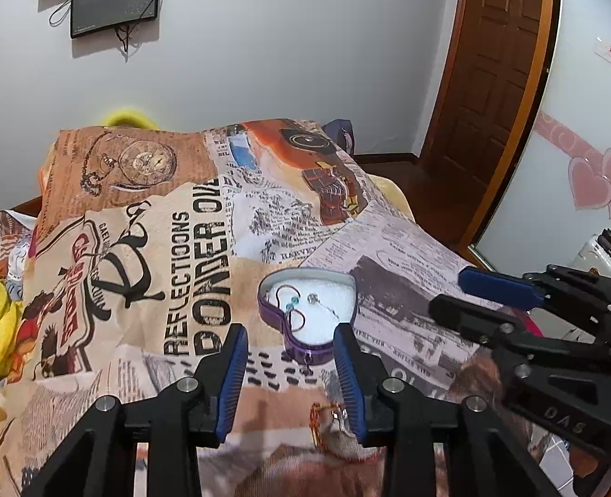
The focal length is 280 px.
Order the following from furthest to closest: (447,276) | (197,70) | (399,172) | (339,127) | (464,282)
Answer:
(399,172) → (339,127) → (197,70) → (447,276) → (464,282)

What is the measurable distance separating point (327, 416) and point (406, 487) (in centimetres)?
18.2

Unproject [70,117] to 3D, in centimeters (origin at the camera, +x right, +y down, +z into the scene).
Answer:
(-107.6, -63.0, 85.7)

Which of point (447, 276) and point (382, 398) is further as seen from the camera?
point (447, 276)

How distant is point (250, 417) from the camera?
0.176 meters

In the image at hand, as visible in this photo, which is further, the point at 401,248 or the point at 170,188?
the point at 170,188

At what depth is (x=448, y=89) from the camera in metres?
1.662

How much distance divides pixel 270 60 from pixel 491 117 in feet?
4.689

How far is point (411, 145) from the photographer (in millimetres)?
2144

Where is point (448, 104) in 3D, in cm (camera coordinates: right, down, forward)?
(107.3, -108.0, 171.0)

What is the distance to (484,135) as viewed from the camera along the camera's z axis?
1.520 meters

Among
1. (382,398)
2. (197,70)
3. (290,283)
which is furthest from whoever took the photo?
(197,70)

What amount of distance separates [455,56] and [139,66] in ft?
6.544

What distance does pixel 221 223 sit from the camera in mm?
361

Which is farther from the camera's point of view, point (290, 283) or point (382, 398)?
point (290, 283)

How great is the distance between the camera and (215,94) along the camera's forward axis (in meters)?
1.201

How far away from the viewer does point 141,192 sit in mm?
452

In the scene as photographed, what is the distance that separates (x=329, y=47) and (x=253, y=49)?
17.53 inches

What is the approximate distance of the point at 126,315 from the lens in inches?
9.04

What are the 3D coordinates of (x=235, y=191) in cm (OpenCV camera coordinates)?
(-10.4, -8.5, 40.7)

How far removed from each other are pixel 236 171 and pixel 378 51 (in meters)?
1.487

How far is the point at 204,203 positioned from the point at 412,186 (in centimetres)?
182.3

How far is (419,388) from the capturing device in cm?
22.3
